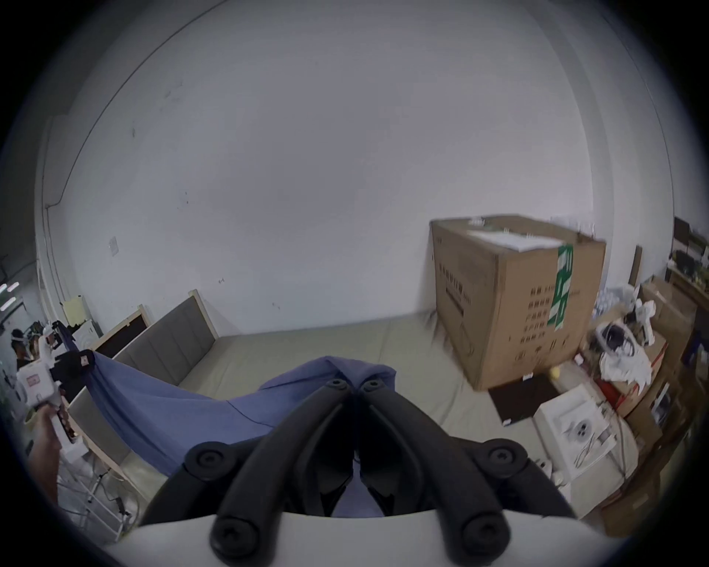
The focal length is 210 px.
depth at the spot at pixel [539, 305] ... 45.9 cm.
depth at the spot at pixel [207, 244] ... 107.7 cm.
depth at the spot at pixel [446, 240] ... 81.0 cm.
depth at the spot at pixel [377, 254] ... 106.9 cm.
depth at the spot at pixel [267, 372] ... 90.4 cm.
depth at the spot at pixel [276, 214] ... 100.5 cm.
